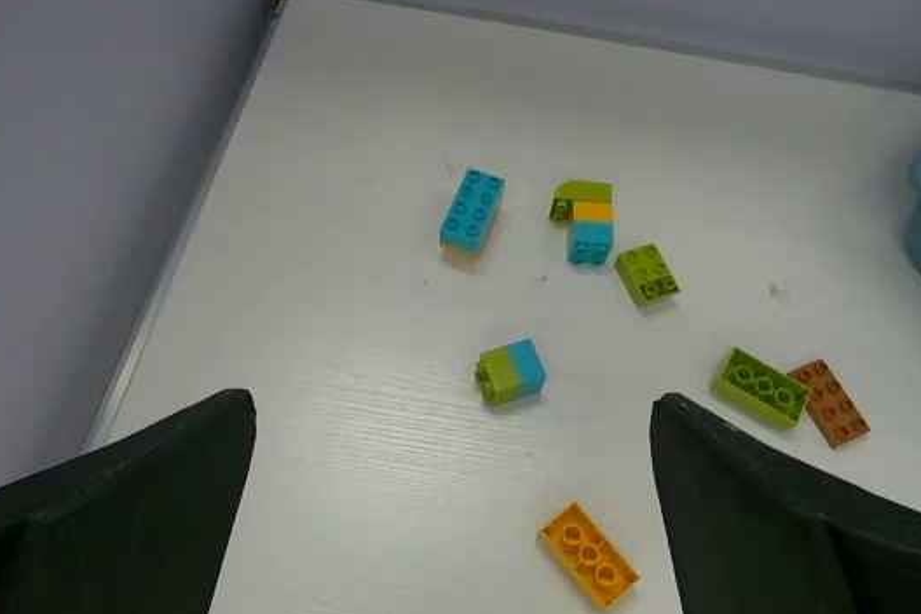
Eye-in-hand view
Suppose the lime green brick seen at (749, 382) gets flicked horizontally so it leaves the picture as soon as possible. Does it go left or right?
right
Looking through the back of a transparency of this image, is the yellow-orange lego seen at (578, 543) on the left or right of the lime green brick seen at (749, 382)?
right
